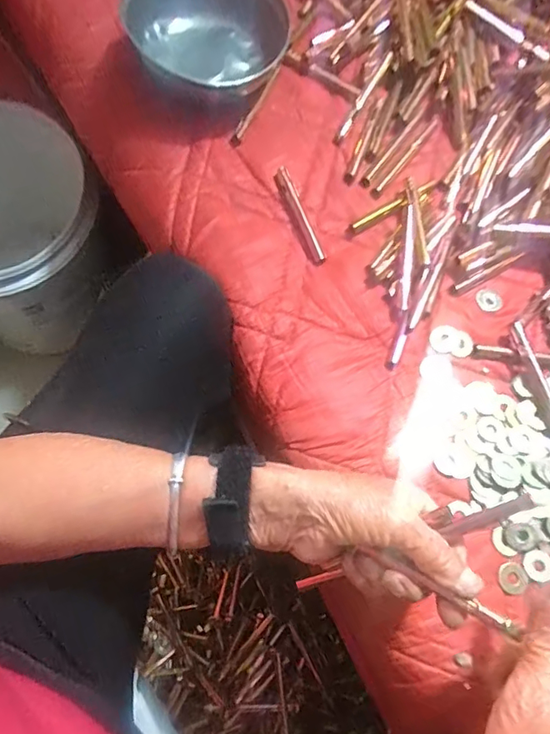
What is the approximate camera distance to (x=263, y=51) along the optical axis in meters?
0.520

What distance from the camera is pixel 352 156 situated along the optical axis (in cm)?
48.9

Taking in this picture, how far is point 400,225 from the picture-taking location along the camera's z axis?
0.473m

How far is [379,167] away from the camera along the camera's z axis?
1.609ft

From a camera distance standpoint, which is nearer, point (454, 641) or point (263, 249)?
point (454, 641)

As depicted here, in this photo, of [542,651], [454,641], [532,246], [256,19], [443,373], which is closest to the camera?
[542,651]

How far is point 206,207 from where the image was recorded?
45.9 centimetres

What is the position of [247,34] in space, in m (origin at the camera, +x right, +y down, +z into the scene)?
(-0.029, -0.304, 0.526)

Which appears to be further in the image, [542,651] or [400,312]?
[400,312]

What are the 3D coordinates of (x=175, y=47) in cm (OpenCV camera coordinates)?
(-9.6, -29.0, 51.5)

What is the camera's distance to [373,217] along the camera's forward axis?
47.5 cm

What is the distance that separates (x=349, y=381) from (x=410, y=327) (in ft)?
0.225

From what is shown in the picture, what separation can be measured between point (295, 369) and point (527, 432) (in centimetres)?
18.4

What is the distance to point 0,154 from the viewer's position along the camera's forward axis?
0.757 meters

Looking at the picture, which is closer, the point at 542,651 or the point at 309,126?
the point at 542,651

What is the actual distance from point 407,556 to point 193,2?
51.6cm

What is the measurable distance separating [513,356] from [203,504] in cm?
28.2

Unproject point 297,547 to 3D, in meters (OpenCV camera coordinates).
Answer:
(0.014, 0.114, 0.313)

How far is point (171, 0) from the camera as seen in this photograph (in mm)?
508

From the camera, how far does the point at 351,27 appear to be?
52.4 centimetres

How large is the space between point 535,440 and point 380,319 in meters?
0.150

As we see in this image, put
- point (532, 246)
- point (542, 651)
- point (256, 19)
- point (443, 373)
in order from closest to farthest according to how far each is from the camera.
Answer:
point (542, 651) < point (443, 373) < point (532, 246) < point (256, 19)

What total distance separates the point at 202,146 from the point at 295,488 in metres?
0.323
